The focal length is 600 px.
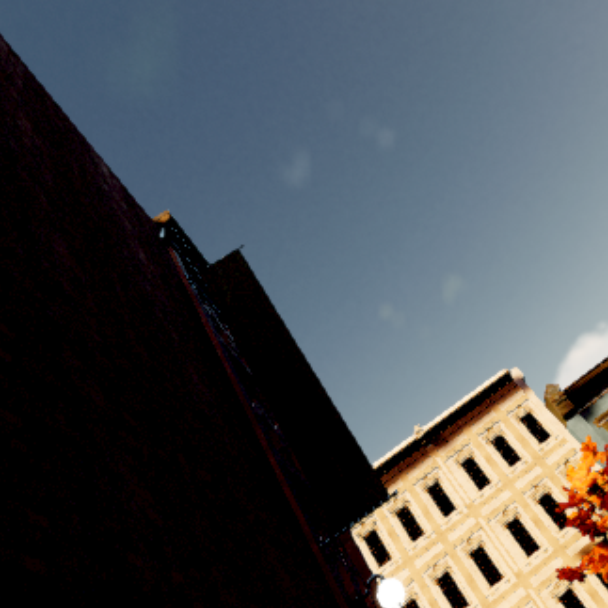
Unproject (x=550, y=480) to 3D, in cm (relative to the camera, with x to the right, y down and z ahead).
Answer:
(1021, 708, 2423)

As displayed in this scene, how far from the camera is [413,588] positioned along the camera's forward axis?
79.2 feet

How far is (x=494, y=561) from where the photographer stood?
23.6 meters

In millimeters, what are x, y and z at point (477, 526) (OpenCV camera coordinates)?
(7110, 8678, 24296)

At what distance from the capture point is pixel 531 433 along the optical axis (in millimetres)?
25490

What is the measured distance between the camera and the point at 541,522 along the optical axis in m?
23.4

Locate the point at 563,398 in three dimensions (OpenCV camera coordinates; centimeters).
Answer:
(1106, 387, 2454)

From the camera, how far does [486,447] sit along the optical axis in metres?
25.9

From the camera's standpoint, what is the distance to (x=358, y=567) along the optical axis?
999 centimetres

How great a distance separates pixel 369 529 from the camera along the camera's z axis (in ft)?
85.4

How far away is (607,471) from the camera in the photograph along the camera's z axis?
2032 cm

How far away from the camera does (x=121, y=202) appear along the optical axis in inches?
374
